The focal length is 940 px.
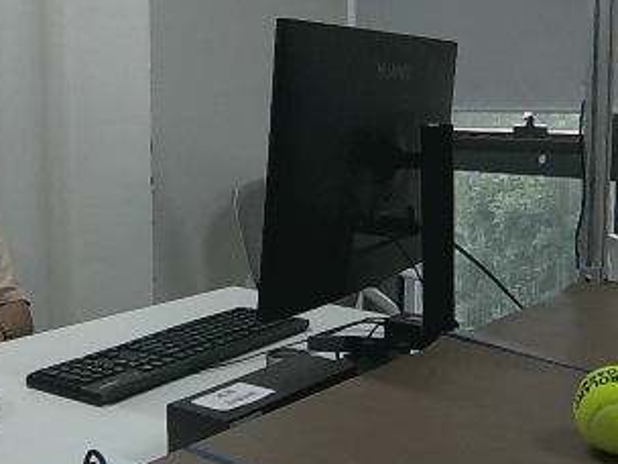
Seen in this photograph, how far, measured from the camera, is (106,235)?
2.371m

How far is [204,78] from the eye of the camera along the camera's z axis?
2.382 m

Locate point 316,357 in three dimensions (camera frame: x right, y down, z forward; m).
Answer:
(0.008, 0.146, 1.107)

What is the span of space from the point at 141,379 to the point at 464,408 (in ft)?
1.570

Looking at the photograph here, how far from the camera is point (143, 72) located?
2.248m

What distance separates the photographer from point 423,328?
1.176 metres

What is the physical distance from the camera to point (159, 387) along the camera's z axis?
1.186 metres

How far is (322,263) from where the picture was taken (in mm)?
1071

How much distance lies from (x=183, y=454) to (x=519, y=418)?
28.9cm

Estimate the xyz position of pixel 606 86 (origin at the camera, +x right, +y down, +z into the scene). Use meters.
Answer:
(0.401, -0.196, 1.272)

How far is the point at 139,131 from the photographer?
227.4 cm

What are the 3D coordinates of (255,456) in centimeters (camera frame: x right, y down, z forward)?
(-4.1, 17.1, 72.6)

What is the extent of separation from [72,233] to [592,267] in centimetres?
149.9

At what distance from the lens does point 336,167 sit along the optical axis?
3.510ft

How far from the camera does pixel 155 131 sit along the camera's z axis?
226.8 centimetres

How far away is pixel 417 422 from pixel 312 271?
292 mm
